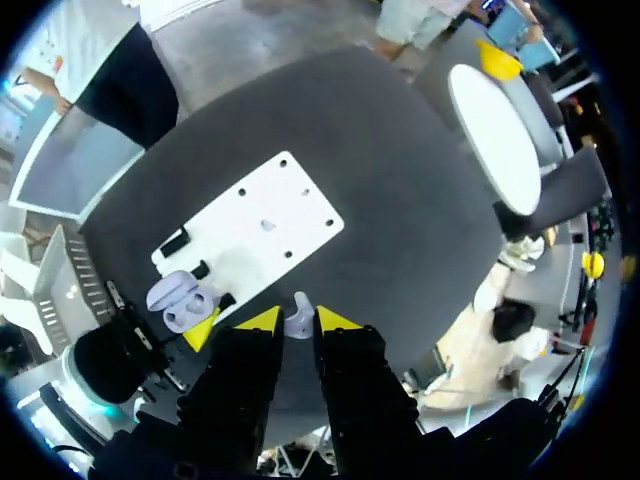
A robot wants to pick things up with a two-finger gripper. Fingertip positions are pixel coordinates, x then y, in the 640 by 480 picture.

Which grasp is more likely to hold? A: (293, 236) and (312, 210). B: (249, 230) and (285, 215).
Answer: B

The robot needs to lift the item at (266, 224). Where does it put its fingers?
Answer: [[259, 236], [274, 216]]

